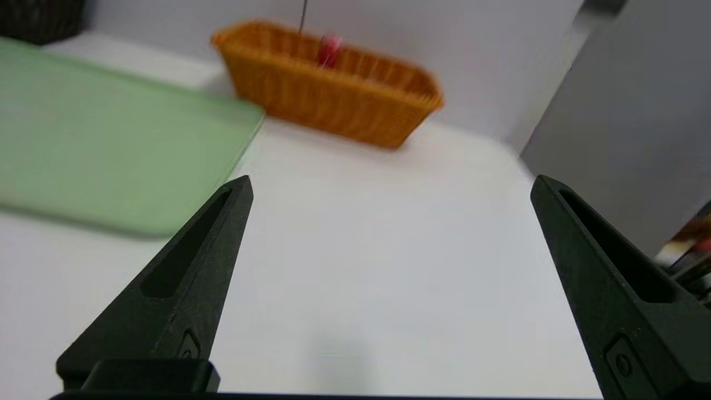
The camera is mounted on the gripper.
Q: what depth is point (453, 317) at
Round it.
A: 27 cm
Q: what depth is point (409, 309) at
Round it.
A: 27 cm
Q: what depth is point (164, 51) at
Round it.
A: 57 cm
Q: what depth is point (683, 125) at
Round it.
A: 76 cm
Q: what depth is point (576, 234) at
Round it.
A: 9 cm
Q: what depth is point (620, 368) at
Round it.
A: 7 cm
